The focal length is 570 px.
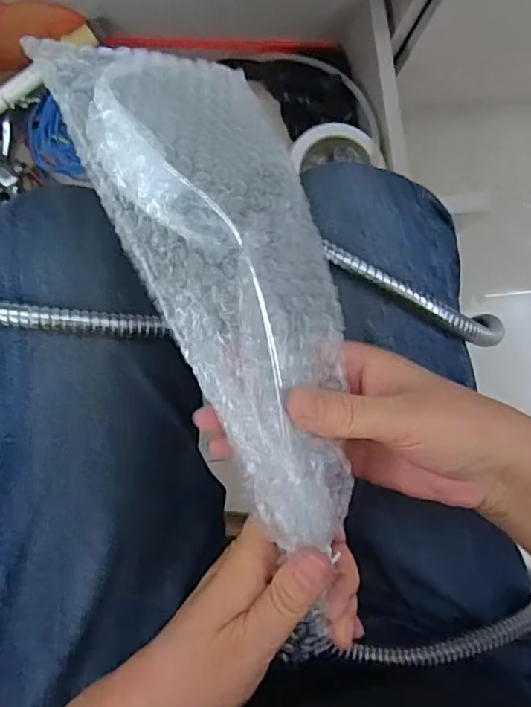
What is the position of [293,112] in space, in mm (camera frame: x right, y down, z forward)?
(34, -293, 675)

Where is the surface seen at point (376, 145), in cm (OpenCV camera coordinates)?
(12.2, -22.9, 61.2)

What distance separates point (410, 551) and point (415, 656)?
6.0 cm

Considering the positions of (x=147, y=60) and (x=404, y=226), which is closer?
(x=147, y=60)

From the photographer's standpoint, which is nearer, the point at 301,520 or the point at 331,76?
the point at 301,520

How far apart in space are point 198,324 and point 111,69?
0.124 metres

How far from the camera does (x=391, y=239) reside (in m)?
0.338

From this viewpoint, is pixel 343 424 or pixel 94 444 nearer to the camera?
pixel 343 424

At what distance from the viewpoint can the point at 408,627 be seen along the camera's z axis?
351mm

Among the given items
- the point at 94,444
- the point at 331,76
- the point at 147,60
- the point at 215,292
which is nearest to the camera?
the point at 215,292

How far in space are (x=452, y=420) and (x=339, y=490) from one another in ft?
0.198

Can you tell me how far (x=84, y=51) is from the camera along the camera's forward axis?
25.2 cm

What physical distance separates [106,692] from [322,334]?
7.50 inches

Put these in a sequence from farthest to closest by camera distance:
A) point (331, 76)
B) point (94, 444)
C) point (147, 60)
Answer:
point (331, 76) > point (94, 444) > point (147, 60)

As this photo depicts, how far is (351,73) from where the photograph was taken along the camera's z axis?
2.249ft

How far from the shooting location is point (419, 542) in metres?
0.352

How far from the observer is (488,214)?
1083 mm

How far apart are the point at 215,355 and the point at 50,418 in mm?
129

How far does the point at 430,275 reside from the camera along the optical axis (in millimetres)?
349

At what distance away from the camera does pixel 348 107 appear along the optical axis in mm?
669

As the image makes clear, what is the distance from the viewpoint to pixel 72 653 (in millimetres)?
328

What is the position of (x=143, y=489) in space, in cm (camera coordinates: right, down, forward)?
(-7.2, 8.0, 34.4)

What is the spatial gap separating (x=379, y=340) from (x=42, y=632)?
0.250 meters
